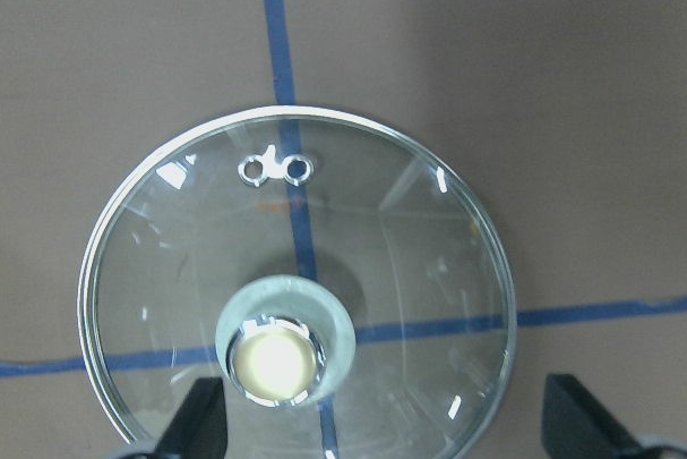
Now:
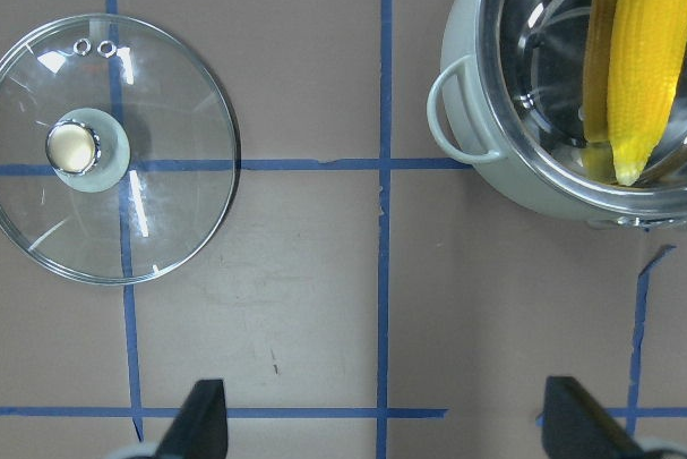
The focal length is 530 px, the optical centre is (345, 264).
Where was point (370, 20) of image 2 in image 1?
out of view
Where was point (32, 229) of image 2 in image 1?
hidden
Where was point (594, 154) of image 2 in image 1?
out of view
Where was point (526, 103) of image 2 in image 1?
out of view
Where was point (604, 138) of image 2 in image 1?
out of view
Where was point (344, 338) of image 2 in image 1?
out of view
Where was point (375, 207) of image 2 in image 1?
out of view
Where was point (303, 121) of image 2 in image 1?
[620, 244]
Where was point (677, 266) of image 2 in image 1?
out of view
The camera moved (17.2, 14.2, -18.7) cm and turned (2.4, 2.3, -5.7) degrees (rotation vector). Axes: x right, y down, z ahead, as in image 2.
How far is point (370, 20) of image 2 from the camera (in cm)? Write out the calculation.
Same point in image 1: out of view, so can't triangulate
Estimated depth ≈ 45.8 cm
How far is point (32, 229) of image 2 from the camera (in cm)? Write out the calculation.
Same point in image 1: hidden, so can't triangulate
Estimated depth ≈ 49.3 cm
